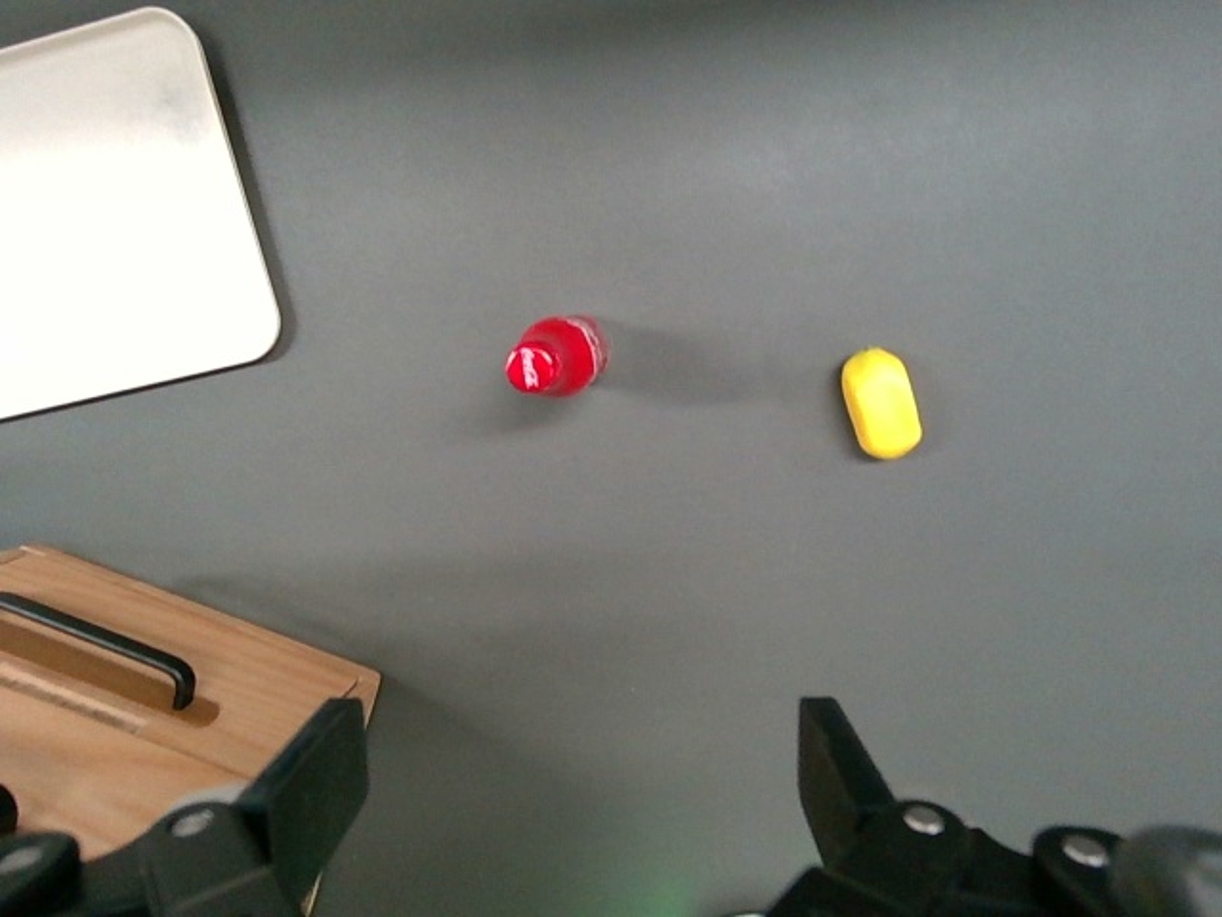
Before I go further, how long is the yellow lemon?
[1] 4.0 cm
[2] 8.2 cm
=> [2] 8.2 cm
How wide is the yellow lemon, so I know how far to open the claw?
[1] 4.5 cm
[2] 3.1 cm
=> [1] 4.5 cm
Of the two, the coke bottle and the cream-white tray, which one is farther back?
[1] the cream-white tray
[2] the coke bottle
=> [1] the cream-white tray
